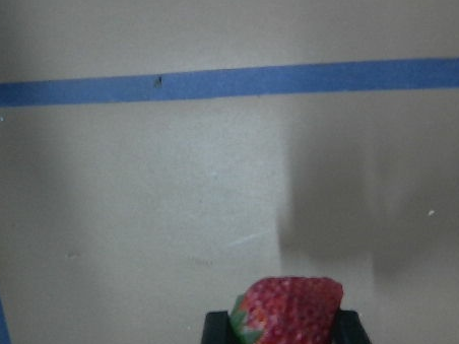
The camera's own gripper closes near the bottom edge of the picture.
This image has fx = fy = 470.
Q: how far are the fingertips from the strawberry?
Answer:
2.3 centimeters
